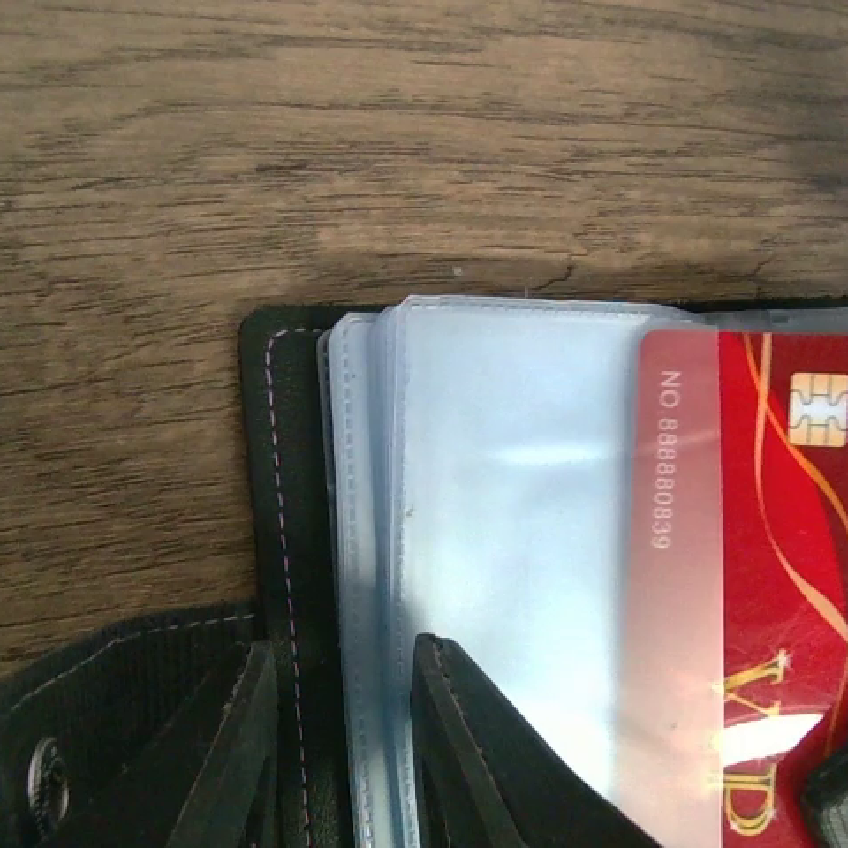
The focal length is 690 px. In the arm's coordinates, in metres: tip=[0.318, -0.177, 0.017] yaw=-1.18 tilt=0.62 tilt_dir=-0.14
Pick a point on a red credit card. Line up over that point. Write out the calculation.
Red credit card: at (799, 416)
Spot straight below the gripper: (342, 680)
Error right in the picture: about 0.065 m
Error up in the picture: about 0.037 m
Picture right, in the arm's axes = (cos(yaw), sin(yaw)) = (cos(-1.18), sin(-1.18)) = (0.381, -0.925)
Picture up, in the arm's axes = (-sin(yaw), cos(yaw)) = (0.925, 0.381)
Move = error right * picture right + error up * picture up = 0.065 * (0.381, -0.925) + 0.037 * (0.925, 0.381) = (0.059, -0.046) m
Goal = tip + move = (0.318, -0.177) + (0.059, -0.046) = (0.377, -0.223) m
Distance to move = sqrt(0.059^2 + (-0.046)^2) = 0.075 m
Lined up before moving (within 0.02 m)? 0.075 >= 0.02, so no
